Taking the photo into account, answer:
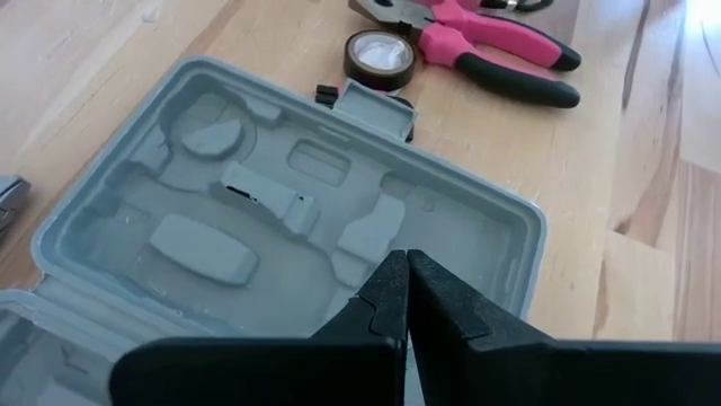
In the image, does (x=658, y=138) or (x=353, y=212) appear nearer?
(x=353, y=212)

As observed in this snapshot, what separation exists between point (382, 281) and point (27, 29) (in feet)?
0.872

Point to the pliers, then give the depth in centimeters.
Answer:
[517,82], 23.1 centimeters

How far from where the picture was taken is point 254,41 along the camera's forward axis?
231 millimetres

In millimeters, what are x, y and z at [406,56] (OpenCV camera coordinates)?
(27, -94, 228)

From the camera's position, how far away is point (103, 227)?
17.0cm

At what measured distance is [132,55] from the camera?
21.4 centimetres

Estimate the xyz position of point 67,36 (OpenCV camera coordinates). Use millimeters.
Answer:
(-175, -100, 213)

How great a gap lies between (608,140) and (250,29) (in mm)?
246

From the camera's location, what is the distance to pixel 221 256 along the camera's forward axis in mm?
169

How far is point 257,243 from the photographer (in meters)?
0.180

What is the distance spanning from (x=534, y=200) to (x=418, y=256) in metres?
0.144

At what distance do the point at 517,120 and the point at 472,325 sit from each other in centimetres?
20.6

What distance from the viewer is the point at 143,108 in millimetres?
175

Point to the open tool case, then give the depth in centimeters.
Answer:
(473,227), 20.2 centimeters

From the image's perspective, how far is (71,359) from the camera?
0.152 m

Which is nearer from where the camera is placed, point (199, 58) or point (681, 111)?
point (199, 58)

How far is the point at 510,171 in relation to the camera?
0.220 meters

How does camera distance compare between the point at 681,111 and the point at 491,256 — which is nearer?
the point at 491,256
